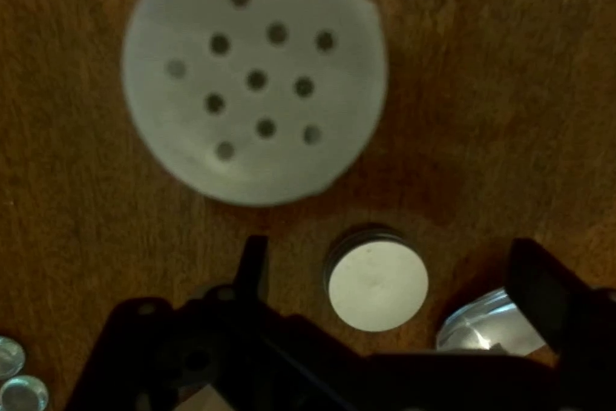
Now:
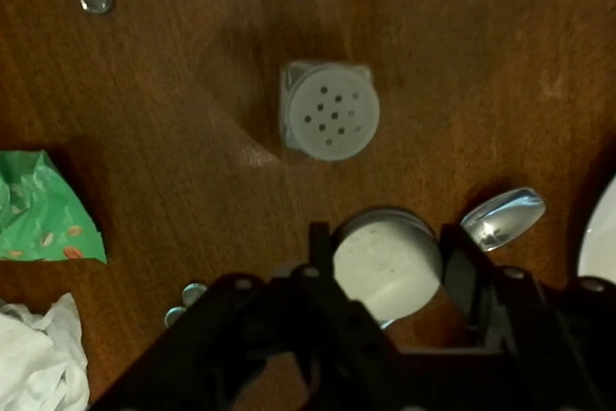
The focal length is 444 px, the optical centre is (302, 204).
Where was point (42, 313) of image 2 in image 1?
out of view
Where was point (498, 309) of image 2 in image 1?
on the gripper
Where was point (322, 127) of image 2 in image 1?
[216, 104]
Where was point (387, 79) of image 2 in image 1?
[402, 83]
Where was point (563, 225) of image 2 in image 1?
hidden
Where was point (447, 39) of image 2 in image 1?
[515, 43]
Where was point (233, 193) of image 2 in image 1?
[99, 205]
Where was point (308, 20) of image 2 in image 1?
out of view
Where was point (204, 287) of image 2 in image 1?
[16, 347]
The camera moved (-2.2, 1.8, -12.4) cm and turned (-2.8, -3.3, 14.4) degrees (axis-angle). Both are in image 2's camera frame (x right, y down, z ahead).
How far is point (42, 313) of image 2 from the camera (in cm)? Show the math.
Same point in image 1: out of view, so can't triangulate
Estimated depth ≈ 32.0 cm
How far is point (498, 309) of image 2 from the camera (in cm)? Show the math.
Same point in image 1: it moves with the camera, so can't triangulate
Estimated depth ≈ 10.8 cm
